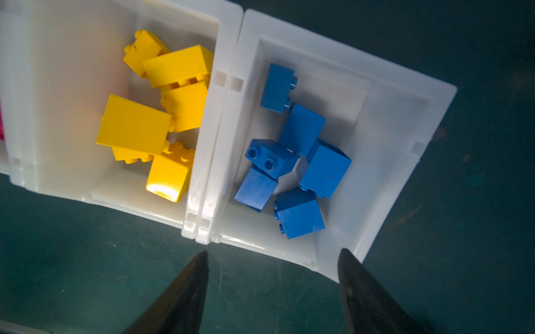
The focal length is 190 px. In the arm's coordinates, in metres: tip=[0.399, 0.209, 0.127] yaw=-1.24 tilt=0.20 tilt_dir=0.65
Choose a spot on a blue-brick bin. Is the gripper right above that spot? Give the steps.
Blue-brick bin: at (391, 130)
Spot straight below the gripper: (271, 184)
Error right in the picture ≈ 0.083 m
Error up in the picture ≈ 0.055 m
Picture right, in the arm's axes = (cos(yaw), sin(yaw)) = (cos(-1.24), sin(-1.24)) = (0.325, -0.946)
Picture up, in the arm's axes = (-sin(yaw), cos(yaw)) = (0.946, 0.325)
Move = error right × picture right + error up × picture up = 0.083 × (0.325, -0.946) + 0.055 × (0.946, 0.325) = (0.079, -0.061) m
Goal = tip + move = (0.399, 0.209) + (0.079, -0.061) = (0.478, 0.148) m
Length of the move = √(0.079² + (-0.061)²) = 0.100 m
Lined up (within 0.02 m)? 0.100 ≥ 0.02, so no
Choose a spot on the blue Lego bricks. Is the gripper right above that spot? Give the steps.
Blue Lego bricks: at (283, 161)
Spot straight below the gripper: (271, 184)
Error right in the picture ≈ 0.010 m
Error up in the picture ≈ 0.027 m
Picture right, in the arm's axes = (cos(yaw), sin(yaw)) = (cos(-1.24), sin(-1.24)) = (0.325, -0.946)
Picture up, in the arm's axes = (-sin(yaw), cos(yaw)) = (0.946, 0.325)
Move = error right × picture right + error up × picture up = 0.010 × (0.325, -0.946) + 0.027 × (0.946, 0.325) = (0.029, -0.001) m
Goal = tip + move = (0.399, 0.209) + (0.029, -0.001) = (0.428, 0.208) m
Length of the move = √(0.029² + (-0.001)²) = 0.029 m
Lined up (within 0.02 m)? 0.029 ≥ 0.02, so no
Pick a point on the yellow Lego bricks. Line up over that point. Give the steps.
Yellow Lego bricks: at (162, 115)
Spot straight below the gripper: (271, 184)
Error right in the picture ≈ -0.084 m
Error up in the picture ≈ 0.061 m
Picture right, in the arm's axes = (cos(yaw), sin(yaw)) = (cos(-1.24), sin(-1.24)) = (0.325, -0.946)
Picture up, in the arm's axes = (-sin(yaw), cos(yaw)) = (0.946, 0.325)
Move = error right × picture right + error up × picture up = -0.084 × (0.325, -0.946) + 0.061 × (0.946, 0.325) = (0.030, 0.099) m
Goal = tip + move = (0.399, 0.209) + (0.030, 0.099) = (0.429, 0.308) m
Length of the move = √(0.030² + 0.099²) = 0.103 m
Lined up before the move (within 0.02 m)? 0.103 ≥ 0.02, so no
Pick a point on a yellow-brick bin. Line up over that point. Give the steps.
Yellow-brick bin: at (58, 86)
Spot straight below the gripper: (271, 184)
Error right in the picture ≈ -0.139 m
Error up in the picture ≈ 0.081 m
Picture right, in the arm's axes = (cos(yaw), sin(yaw)) = (cos(-1.24), sin(-1.24)) = (0.325, -0.946)
Picture up, in the arm's axes = (-sin(yaw), cos(yaw)) = (0.946, 0.325)
Move = error right × picture right + error up × picture up = -0.139 × (0.325, -0.946) + 0.081 × (0.946, 0.325) = (0.031, 0.158) m
Goal = tip + move = (0.399, 0.209) + (0.031, 0.158) = (0.430, 0.367) m
Length of the move = √(0.031² + 0.158²) = 0.161 m
Lined up before the move (within 0.02 m)? 0.161 ≥ 0.02, so no
